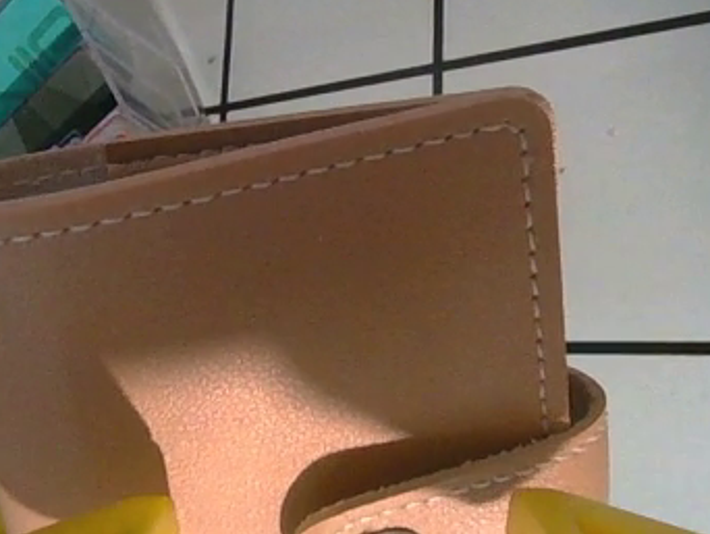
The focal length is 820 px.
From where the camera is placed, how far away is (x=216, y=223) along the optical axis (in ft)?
0.270

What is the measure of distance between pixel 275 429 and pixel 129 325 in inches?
0.81

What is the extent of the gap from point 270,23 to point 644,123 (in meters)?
0.160

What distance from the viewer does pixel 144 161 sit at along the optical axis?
100 mm

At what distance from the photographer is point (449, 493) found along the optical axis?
0.095 m

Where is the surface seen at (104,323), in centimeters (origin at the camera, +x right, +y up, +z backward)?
(-2.6, -0.6, -8.5)

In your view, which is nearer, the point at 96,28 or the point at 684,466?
the point at 684,466

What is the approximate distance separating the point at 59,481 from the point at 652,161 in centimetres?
21.0

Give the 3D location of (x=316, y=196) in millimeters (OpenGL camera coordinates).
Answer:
(-4, 7, -83)

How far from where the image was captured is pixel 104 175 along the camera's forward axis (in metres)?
0.099

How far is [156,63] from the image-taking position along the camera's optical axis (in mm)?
346

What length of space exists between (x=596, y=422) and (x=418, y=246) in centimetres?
3.2

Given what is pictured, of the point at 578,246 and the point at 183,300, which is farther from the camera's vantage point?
the point at 578,246

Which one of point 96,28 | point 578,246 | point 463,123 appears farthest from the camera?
point 96,28

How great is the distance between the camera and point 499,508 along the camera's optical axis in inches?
3.81

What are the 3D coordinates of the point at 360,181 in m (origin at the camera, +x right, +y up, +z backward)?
(0.000, 0.009, -0.083)

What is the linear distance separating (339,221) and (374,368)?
0.058ft

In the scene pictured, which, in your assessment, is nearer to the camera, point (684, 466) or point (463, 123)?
point (463, 123)

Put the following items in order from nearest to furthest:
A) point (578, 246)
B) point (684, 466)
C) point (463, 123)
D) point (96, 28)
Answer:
point (463, 123)
point (684, 466)
point (578, 246)
point (96, 28)

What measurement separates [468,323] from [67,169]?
2.00 inches

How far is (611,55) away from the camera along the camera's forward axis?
263mm

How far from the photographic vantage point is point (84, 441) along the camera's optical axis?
0.091m

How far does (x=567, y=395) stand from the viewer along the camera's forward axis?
0.334 feet
